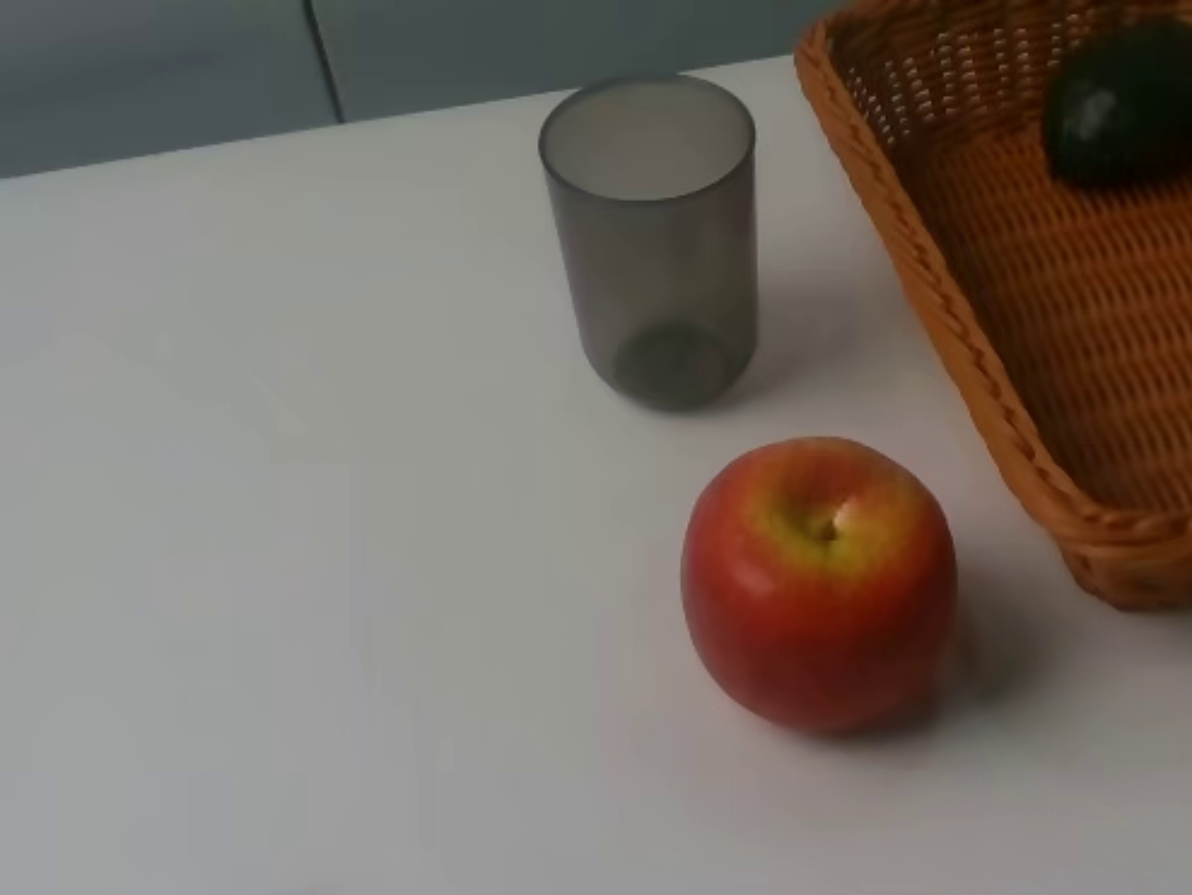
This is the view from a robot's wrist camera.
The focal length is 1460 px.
Q1. Looking at the picture, what's the actual width of the grey translucent cup at (647,237)? Use millimeters. No need to be exact. Don't use digits.
A1. Sixty-two millimetres

Q2. What would the grey translucent cup at (647,237) measure tip to tip? Use millimeters. No need to be exact. Don't use digits.
A2. One hundred six millimetres

Q3. From this photo, how wide is the red apple at (819,582)? Use millimeters. No need to be exact. Don't use digits.
A3. Seventy-four millimetres

Q4. If you measured from the camera, would the grey translucent cup at (647,237) or the red apple at (819,582) be closer?
A4. The red apple

Q5. Give me the depth of the dark green fruit at (1135,100). Use millimeters. No need to be exact. Don't use digits.
A5. Five hundred thirty-nine millimetres

